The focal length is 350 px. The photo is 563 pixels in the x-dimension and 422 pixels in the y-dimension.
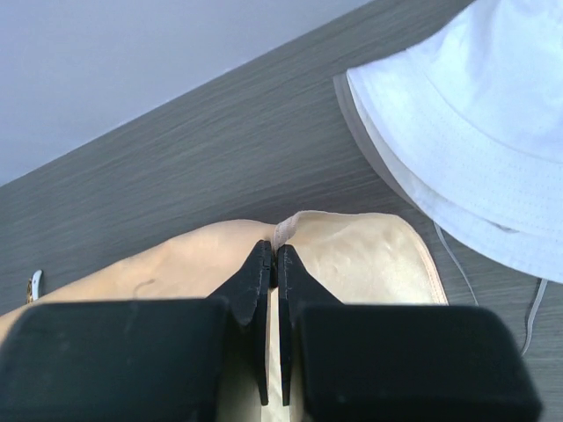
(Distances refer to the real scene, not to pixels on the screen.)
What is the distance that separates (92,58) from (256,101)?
166 mm

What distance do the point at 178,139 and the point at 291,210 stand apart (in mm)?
182

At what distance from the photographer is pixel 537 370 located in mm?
246

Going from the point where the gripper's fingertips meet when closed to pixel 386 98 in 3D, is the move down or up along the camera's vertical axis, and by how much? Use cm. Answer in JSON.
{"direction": "up", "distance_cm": 10.7}

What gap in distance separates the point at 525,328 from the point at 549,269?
0.157 feet

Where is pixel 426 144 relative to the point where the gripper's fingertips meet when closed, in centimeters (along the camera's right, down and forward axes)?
(11.2, -6.8, 11.3)

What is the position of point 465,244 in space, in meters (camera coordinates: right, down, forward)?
(0.143, 0.027, 0.267)

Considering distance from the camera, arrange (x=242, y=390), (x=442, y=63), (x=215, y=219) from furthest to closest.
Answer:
(x=215, y=219) → (x=442, y=63) → (x=242, y=390)

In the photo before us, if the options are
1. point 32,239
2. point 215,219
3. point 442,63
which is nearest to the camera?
point 442,63

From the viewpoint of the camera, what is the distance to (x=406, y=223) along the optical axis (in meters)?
0.29

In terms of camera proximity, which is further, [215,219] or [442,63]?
[215,219]

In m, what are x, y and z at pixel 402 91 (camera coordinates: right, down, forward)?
(0.093, -0.092, 0.266)

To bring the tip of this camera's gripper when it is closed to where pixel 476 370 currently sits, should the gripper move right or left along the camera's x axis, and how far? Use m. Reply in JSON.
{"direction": "right", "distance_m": 0.020}

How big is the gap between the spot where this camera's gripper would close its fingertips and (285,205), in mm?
203

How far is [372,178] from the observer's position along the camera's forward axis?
0.31 meters

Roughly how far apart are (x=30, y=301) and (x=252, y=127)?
48.9cm

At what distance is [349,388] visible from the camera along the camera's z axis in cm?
2.9

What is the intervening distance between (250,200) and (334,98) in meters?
0.14

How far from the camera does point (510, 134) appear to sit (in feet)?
0.79

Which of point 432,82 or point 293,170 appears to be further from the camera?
point 293,170

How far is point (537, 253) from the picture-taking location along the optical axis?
24.1cm

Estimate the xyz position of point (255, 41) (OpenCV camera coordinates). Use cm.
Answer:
(-2.8, -17.3, 35.1)

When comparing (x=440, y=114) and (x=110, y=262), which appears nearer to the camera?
(x=440, y=114)

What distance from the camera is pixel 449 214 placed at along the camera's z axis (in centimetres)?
27.0

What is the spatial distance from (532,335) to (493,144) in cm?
14.2

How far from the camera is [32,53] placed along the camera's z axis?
31.4cm

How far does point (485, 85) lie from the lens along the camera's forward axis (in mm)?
244
